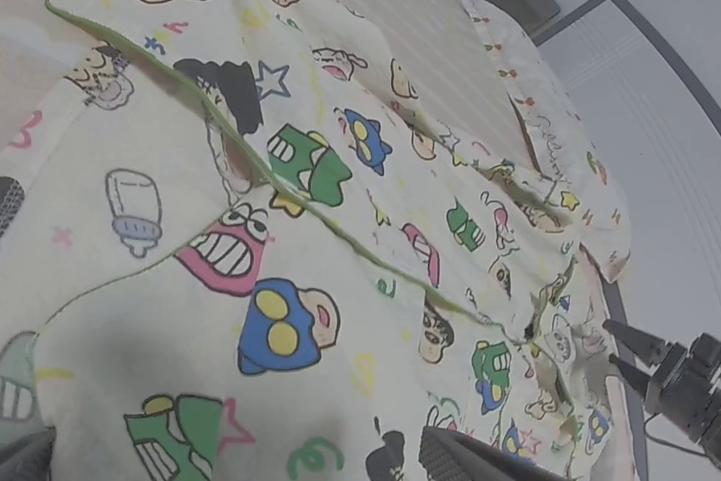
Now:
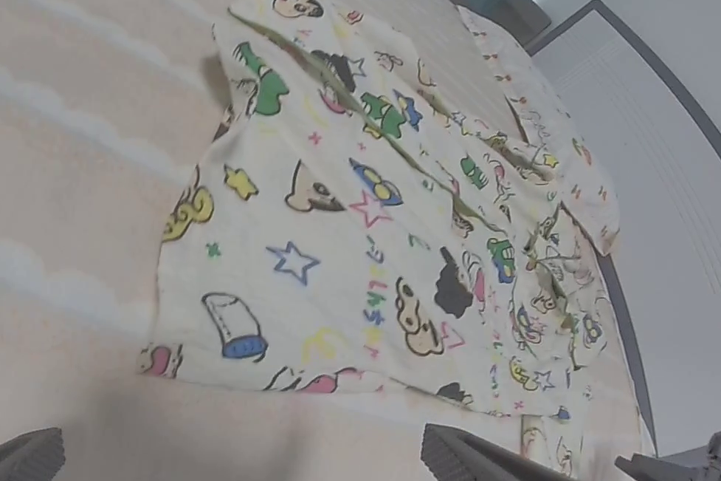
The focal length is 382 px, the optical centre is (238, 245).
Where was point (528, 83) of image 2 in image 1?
[535, 80]
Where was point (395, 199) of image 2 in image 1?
[307, 343]
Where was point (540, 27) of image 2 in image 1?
[548, 15]
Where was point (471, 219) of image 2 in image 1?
[452, 317]
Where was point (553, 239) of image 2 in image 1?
[562, 303]
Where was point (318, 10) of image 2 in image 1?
out of view
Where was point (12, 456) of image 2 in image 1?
on the gripper
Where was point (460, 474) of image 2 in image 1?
on the gripper
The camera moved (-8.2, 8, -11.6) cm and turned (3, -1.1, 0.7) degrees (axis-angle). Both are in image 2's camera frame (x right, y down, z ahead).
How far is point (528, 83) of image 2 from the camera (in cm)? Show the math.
Match in image 1: (535, 80)
Lens distortion: too large to triangulate
Depth by eye ≈ 74.2 cm
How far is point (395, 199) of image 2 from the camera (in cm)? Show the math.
Match in image 1: (307, 343)
Lens distortion: too large to triangulate
Depth by eye ≈ 26.3 cm
